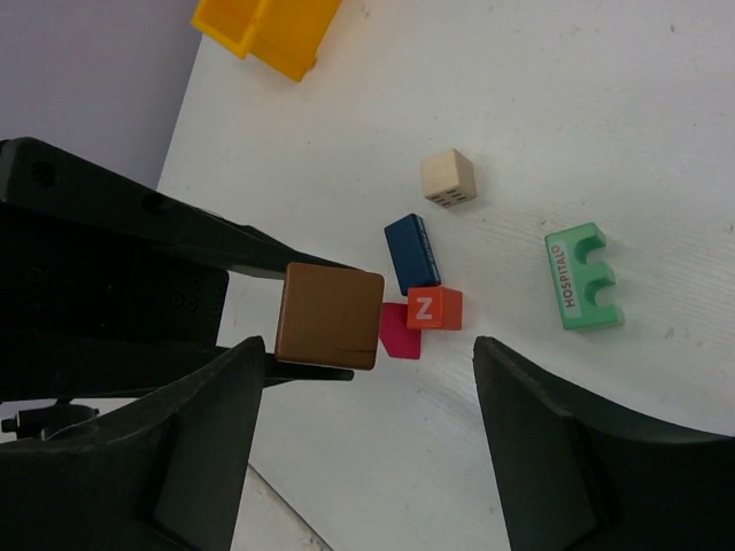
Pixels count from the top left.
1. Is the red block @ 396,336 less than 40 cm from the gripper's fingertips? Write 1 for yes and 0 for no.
1
